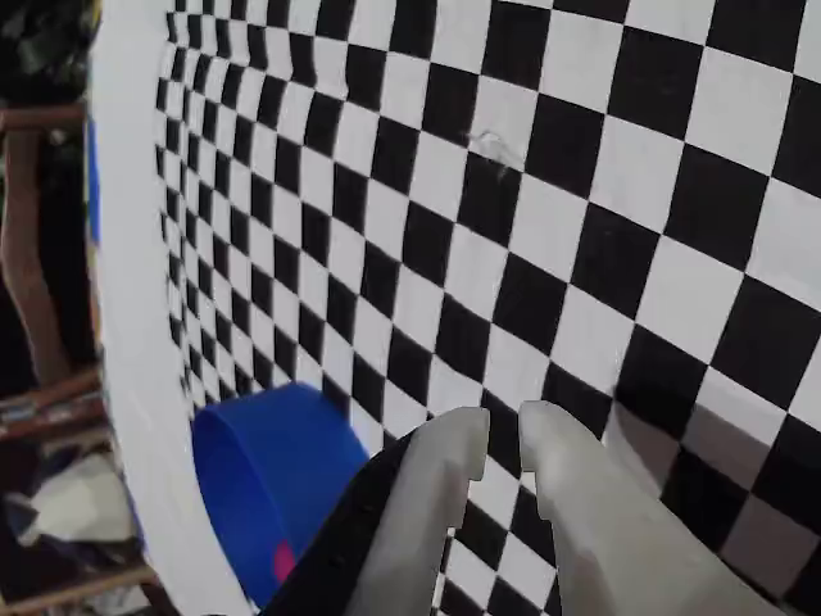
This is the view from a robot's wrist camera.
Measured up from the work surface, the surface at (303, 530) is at 0.03 m.
